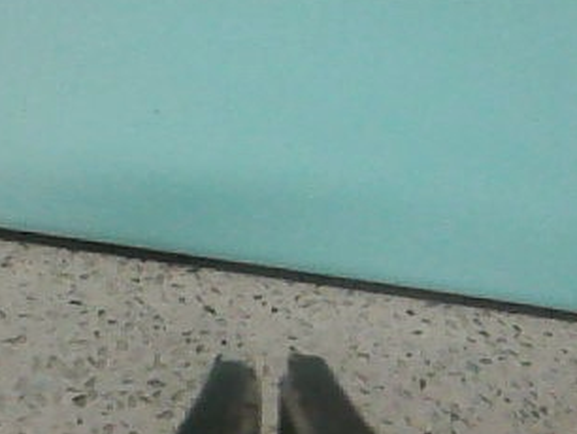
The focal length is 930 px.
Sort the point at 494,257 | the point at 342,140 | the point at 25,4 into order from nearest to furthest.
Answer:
the point at 25,4 → the point at 342,140 → the point at 494,257

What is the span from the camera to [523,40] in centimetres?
16.3

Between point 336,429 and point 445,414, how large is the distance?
0.098 metres

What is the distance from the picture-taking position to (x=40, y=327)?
0.589ft

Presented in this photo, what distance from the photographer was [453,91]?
0.557ft

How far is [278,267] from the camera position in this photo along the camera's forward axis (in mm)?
202

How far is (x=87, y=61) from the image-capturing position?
0.537 ft

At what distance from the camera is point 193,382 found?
0.178 metres

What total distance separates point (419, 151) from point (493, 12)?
0.032m

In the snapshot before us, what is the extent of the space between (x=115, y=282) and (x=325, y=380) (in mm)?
96

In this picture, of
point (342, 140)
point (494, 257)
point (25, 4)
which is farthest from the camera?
point (494, 257)

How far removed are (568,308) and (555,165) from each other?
0.047 meters

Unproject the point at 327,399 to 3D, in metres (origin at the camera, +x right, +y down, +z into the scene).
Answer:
(0.004, 0.020, 0.103)

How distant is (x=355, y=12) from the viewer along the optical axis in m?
0.158

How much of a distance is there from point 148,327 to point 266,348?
0.96 inches

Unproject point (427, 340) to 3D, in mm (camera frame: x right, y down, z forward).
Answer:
(30, 27, 203)

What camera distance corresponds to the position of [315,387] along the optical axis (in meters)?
0.105

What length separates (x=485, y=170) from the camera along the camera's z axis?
7.20 inches

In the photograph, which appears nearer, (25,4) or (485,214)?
(25,4)

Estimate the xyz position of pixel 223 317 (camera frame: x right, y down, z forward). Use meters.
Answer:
(-0.014, 0.021, 0.193)

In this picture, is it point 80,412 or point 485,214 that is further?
point 485,214
